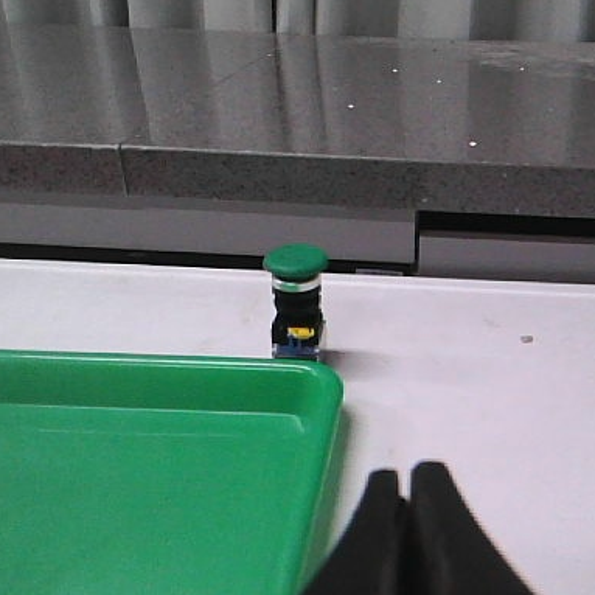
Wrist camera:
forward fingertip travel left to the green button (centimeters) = 33.0
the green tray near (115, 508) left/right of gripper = left
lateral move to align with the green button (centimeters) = left 6.5
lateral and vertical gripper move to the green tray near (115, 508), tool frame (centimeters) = left 14.3 / down 14.7
